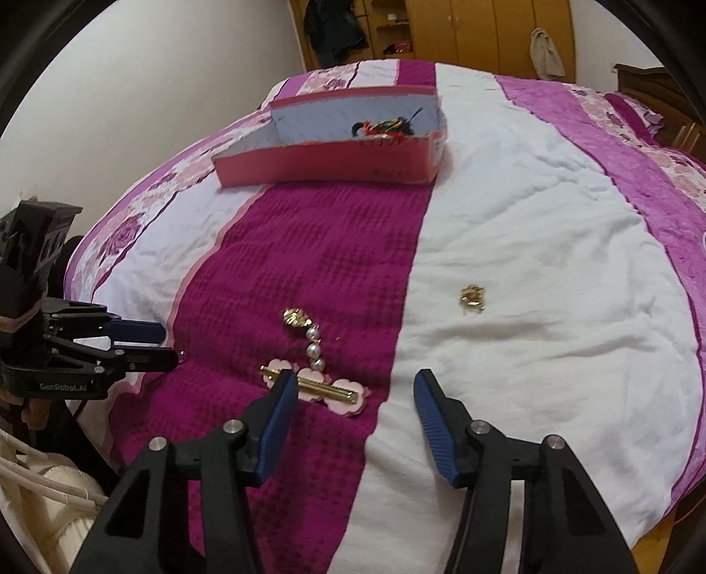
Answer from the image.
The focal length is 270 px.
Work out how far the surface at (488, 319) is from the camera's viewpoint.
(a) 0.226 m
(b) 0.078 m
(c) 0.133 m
(c)
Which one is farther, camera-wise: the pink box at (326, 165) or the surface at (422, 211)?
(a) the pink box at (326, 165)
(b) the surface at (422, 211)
(a)
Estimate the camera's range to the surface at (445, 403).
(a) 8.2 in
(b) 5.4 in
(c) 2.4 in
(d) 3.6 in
(d)
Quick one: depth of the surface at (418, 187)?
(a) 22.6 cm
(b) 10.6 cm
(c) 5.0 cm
(a)
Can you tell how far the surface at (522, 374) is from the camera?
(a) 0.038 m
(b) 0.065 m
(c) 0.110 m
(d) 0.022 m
(c)
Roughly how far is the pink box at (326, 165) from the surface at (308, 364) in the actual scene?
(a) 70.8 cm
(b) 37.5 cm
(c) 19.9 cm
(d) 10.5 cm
(c)
